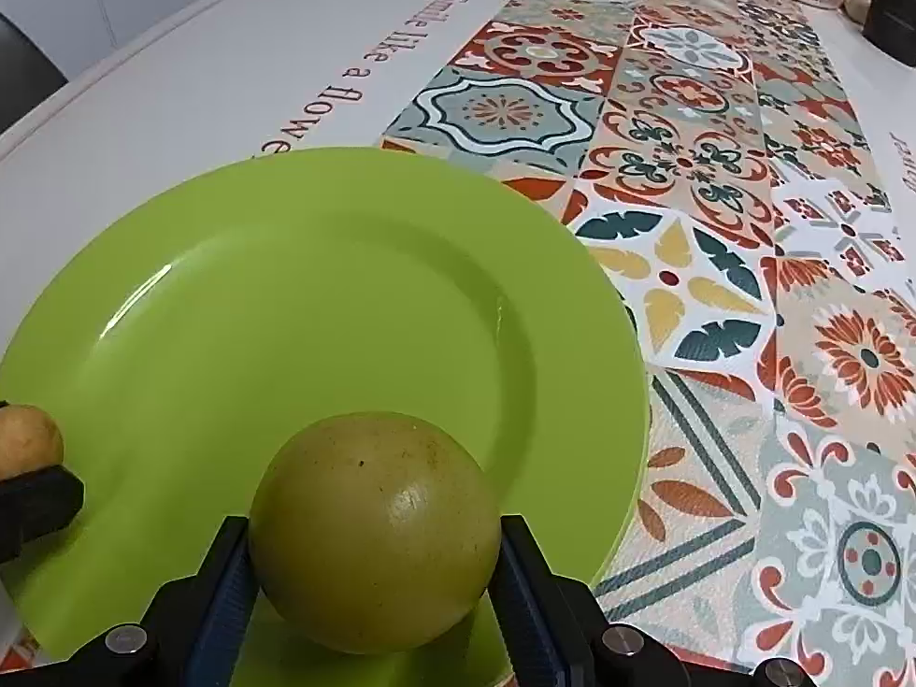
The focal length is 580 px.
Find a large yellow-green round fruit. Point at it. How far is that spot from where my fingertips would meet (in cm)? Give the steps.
Where the fingertips would meet: pixel (378, 533), depth ~ 12.9 cm
Large yellow-green round fruit: pixel (379, 545), depth ~ 9.0 cm
Ahead = object depth - fingertip depth = 9.0 - 12.9 = -3.9 cm
Right of the fingertips ~ 0.0 cm
Down from the fingertips ~ -0.9 cm
Straight-line distance = sqrt(ahead**2 + right**2 + down**2) = sqrt((-3.9)**2 + 0.0**2 + (-0.9)**2) = 4.0 cm
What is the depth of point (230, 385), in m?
0.189
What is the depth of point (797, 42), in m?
0.364
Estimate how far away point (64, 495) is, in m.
0.129
